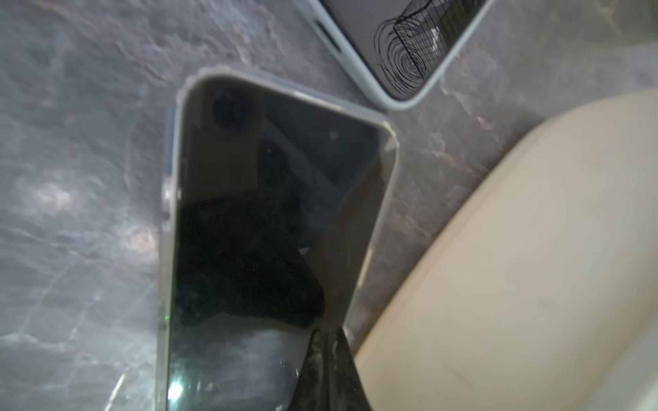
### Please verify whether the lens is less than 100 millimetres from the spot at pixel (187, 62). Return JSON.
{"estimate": true}

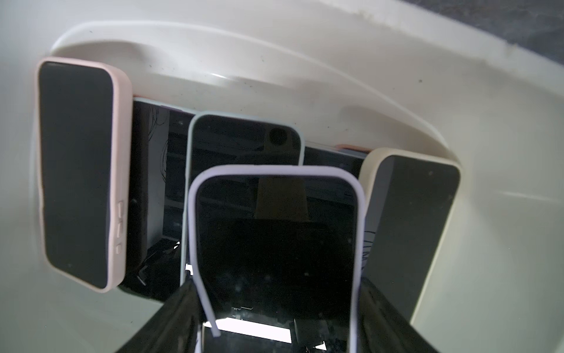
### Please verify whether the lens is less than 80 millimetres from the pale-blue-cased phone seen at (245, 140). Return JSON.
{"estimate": false}

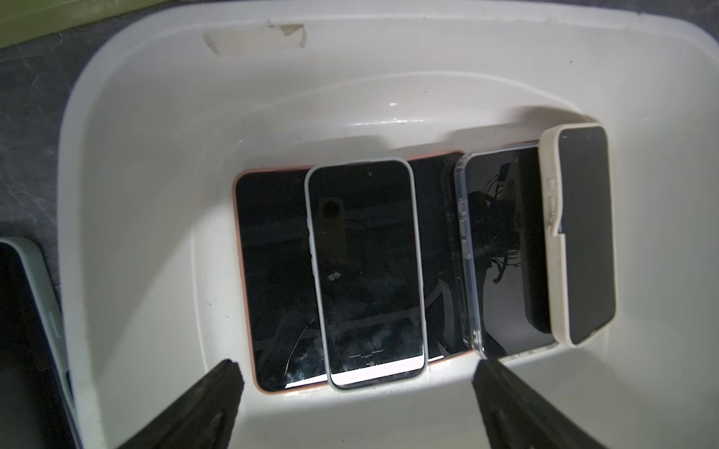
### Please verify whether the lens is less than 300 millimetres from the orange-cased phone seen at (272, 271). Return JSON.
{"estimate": true}

